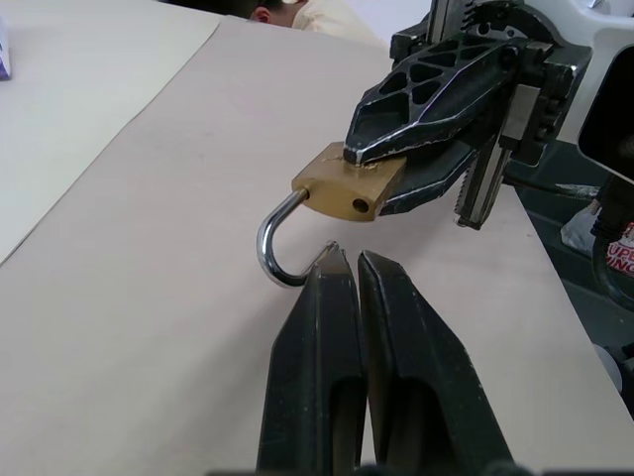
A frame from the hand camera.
**Question:** What distance separates the spot at pixel (446, 101) from the camera in centimetres?
**Answer:** 10.7 cm

**Question:** I want the one farther from the camera, the spot at pixel (464, 16) or the spot at pixel (421, 316).
**Answer:** the spot at pixel (464, 16)

**Question:** i need the depth for the spot at pixel (323, 286)
Use centimetres.
**Answer:** 7.6 cm

**Question:** please estimate depth for the spot at pixel (500, 84)
Use centimetres.
**Answer:** 12.0 cm

**Question:** Report the point-to-point distance between the spot at pixel (464, 16) and the spot at pixel (489, 64). Use centimetres.
**Answer:** 3.1 cm

**Question:** How far away does the spot at pixel (537, 128) sit from the point where this was shot in centimetres?
**Answer:** 12.9 cm

